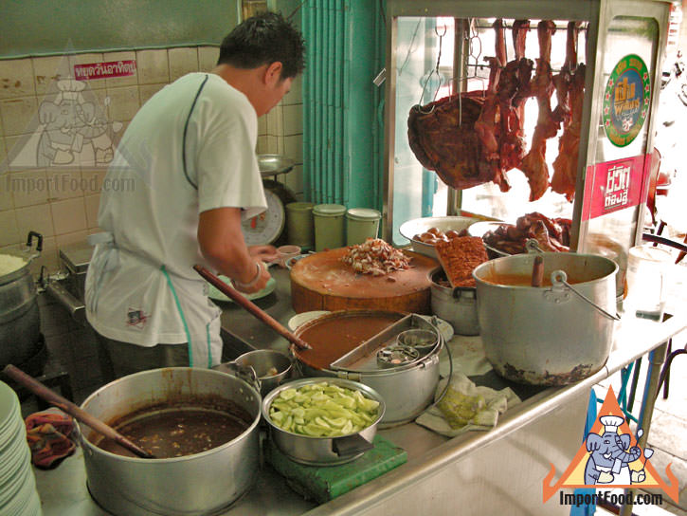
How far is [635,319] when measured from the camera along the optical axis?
2275 mm

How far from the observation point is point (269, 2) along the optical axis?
342 centimetres

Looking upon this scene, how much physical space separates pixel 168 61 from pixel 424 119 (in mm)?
1555

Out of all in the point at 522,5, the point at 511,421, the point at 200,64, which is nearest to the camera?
the point at 511,421

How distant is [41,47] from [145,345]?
2.02 meters

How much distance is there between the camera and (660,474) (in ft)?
9.83

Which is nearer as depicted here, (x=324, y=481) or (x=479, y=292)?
(x=324, y=481)

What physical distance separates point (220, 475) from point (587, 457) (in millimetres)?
1456

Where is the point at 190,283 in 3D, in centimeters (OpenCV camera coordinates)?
(-45, 7, 182)

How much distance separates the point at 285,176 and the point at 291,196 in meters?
0.31

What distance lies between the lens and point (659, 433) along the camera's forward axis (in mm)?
3324

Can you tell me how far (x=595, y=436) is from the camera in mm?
2279

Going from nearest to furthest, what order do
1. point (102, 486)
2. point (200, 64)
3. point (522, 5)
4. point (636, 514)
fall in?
point (102, 486) < point (522, 5) < point (636, 514) < point (200, 64)

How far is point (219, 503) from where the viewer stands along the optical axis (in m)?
1.31

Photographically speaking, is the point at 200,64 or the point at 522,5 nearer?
the point at 522,5

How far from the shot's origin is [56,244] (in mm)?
3287

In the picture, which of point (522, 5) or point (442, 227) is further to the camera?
point (442, 227)

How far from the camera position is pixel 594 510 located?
2635 mm

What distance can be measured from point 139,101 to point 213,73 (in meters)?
1.74

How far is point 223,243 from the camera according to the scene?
1.62 m

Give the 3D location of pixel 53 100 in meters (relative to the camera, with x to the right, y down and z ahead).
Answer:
(-1.46, -0.79, 3.11)

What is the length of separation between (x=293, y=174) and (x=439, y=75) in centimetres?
107

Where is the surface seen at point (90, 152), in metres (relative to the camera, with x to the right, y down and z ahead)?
(-1.34, -0.56, 3.27)
